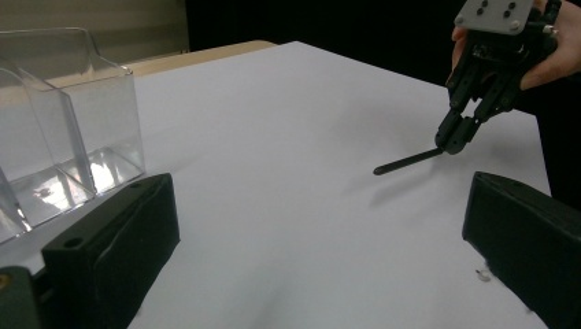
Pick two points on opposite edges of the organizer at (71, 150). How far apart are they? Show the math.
Physical span ≈ 12.5 cm
Opposite edges: (72, 29), (72, 209)
Span in the image = 209 - 29 = 180 px
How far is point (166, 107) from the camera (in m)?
0.34
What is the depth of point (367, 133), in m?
0.38
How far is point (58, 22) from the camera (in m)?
1.24
